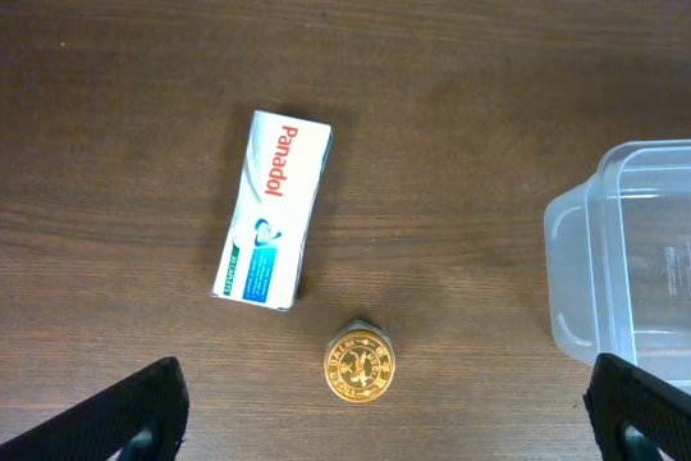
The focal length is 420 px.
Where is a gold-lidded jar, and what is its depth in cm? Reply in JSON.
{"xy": [360, 359], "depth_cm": 23.0}
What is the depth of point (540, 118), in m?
0.31
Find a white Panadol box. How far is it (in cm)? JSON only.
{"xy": [289, 141], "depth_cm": 26.7}
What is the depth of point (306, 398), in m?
0.28
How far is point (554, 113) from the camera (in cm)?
31.3
